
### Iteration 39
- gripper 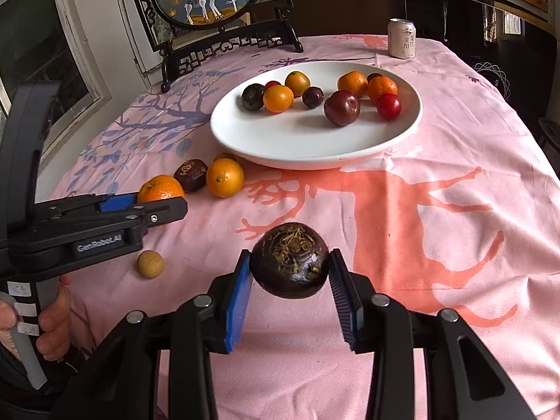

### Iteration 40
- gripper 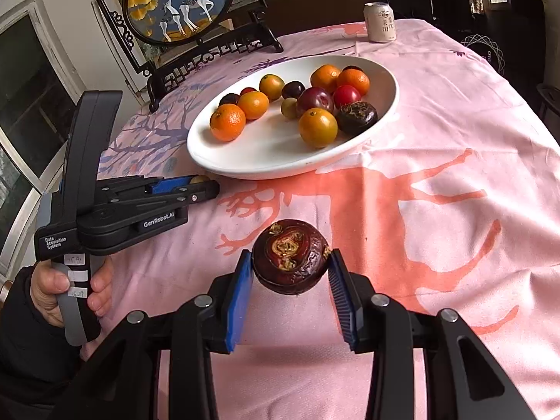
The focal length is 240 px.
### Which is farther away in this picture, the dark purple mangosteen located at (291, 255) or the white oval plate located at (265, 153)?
The white oval plate

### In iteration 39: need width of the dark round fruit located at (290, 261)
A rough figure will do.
~0.04 m

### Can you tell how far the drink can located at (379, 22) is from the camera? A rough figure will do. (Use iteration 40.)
~0.36 m

